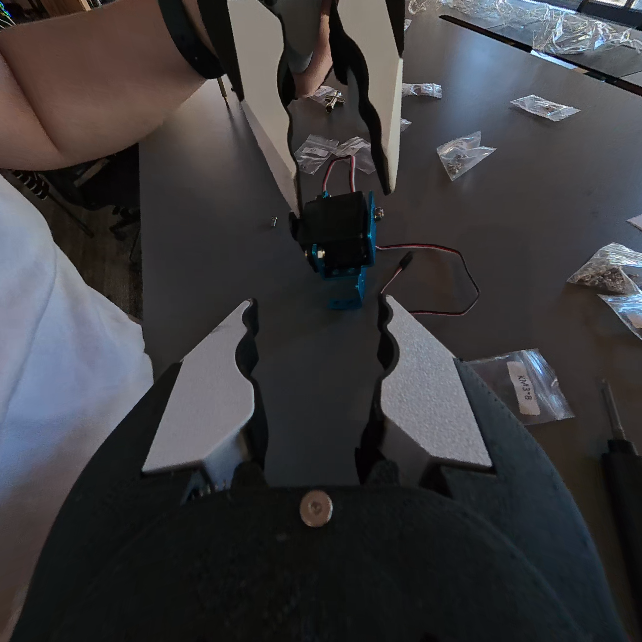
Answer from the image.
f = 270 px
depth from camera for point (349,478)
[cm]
14.3 cm
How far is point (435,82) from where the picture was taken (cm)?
38.2 cm
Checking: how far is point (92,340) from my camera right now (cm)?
14.5 cm
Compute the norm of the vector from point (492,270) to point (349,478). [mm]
179 mm
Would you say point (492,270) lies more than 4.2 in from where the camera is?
yes
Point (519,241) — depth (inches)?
8.6 in
